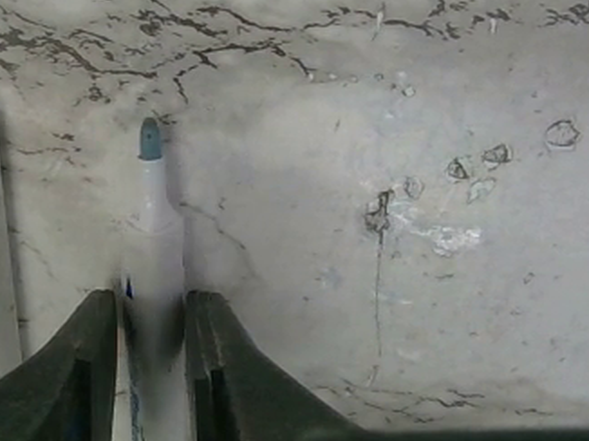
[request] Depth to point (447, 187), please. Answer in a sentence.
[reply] The camera depth at point (447, 187) is 5.6 inches.
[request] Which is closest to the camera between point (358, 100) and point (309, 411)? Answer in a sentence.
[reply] Of point (358, 100) and point (309, 411), the shallower in depth is point (309, 411).
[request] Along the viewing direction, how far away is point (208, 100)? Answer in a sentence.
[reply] Point (208, 100) has a depth from the camera of 5.3 inches.
